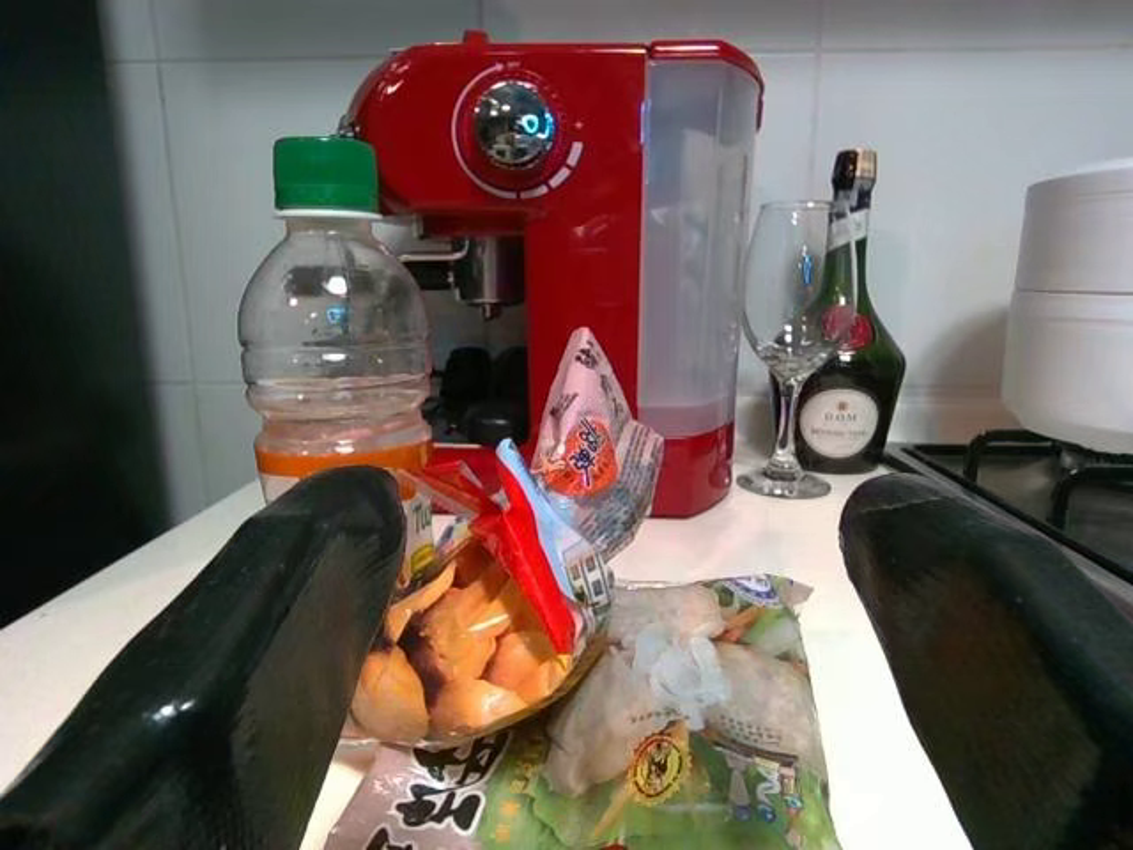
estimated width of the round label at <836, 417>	59 mm
